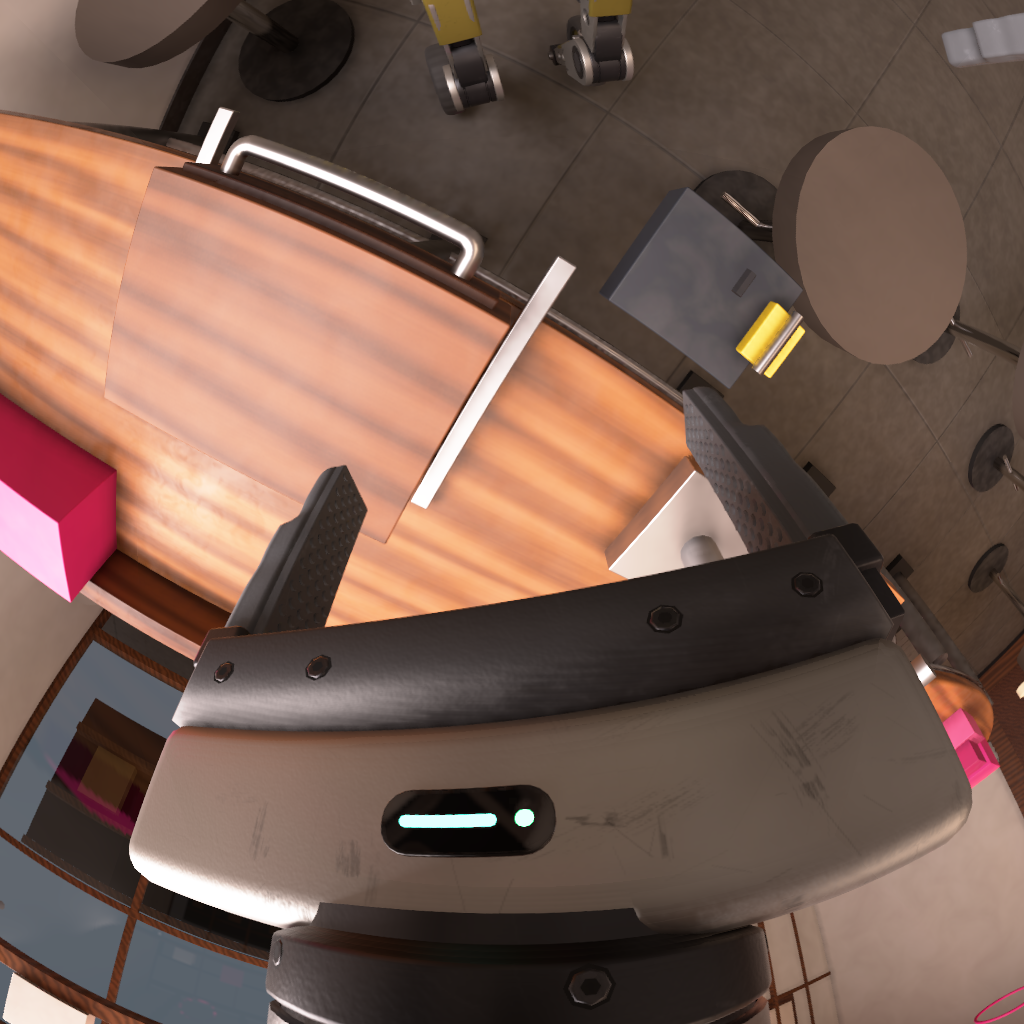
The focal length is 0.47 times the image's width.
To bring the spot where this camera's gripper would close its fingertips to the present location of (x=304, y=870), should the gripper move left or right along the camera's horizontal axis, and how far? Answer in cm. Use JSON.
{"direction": "left", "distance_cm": 2.4}

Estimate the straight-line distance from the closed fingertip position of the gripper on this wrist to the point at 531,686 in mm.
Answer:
104

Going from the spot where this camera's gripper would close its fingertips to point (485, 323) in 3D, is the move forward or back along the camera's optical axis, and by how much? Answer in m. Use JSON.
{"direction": "forward", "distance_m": 0.159}

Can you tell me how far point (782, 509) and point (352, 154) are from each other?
1.448 m

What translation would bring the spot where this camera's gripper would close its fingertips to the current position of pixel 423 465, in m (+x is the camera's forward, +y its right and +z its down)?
(0.220, -0.070, -0.017)

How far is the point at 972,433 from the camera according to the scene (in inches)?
55.64

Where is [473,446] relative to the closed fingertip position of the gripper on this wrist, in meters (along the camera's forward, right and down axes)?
(0.331, -0.040, -0.047)

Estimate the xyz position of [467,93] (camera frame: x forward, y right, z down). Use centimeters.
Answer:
(60.0, -7.7, -72.3)

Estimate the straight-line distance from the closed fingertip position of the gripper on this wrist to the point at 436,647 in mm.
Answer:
96

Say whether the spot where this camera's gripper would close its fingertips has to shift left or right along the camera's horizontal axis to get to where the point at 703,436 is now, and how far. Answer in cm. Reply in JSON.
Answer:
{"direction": "right", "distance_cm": 5.2}

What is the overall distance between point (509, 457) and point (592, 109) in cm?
114.7

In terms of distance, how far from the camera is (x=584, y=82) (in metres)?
0.606

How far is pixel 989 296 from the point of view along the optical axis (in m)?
1.080

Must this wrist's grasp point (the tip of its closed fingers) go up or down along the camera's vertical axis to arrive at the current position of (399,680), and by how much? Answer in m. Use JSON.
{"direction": "down", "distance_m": 0.042}

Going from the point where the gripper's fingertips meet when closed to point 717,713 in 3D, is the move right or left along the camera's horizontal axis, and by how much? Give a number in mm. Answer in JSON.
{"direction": "right", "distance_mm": 22}

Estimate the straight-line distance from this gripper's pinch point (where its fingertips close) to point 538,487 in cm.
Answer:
35.8

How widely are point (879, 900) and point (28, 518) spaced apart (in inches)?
211.06

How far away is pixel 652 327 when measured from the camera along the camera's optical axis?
14.38 inches

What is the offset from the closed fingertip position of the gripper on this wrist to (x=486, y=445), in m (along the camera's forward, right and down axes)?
(0.331, -0.027, -0.048)

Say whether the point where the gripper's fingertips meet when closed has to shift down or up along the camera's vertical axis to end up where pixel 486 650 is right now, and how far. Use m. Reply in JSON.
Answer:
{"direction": "down", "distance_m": 0.038}
